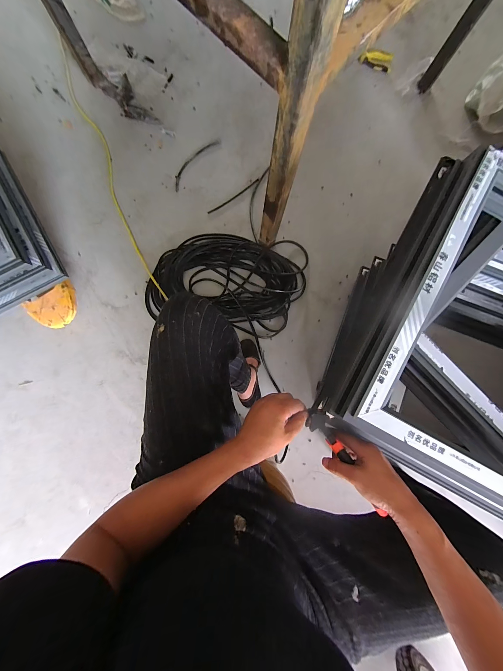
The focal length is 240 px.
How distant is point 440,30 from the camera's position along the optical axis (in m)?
0.968

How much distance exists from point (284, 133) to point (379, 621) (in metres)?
0.815

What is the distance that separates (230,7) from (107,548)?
774 mm

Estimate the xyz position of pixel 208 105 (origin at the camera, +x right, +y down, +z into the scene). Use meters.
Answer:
(-0.171, -0.905, 0.936)

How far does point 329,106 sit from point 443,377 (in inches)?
43.64

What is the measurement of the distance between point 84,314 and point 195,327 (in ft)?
2.375

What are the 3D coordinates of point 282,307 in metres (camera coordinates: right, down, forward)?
(0.116, -0.106, 0.897)

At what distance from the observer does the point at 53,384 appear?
0.862 m

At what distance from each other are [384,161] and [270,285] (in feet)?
2.256

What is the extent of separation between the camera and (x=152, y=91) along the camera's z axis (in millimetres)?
939

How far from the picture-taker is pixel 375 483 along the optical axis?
32.4 centimetres

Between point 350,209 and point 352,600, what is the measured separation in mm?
1104

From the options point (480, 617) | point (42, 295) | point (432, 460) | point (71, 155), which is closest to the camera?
point (480, 617)

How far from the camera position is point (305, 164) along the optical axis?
918 millimetres

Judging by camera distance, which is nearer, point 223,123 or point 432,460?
point 432,460

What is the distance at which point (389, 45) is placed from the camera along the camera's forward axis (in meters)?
0.967

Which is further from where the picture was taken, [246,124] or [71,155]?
[246,124]

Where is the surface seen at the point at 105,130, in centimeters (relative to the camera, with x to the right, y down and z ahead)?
(-56.5, -79.2, 91.8)

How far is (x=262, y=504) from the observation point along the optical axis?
405mm

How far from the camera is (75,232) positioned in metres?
0.890

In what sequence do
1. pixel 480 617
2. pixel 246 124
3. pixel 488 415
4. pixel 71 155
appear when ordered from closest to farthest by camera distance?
pixel 480 617, pixel 488 415, pixel 71 155, pixel 246 124

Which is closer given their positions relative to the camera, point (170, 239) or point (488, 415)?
point (488, 415)

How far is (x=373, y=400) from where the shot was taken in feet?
1.135
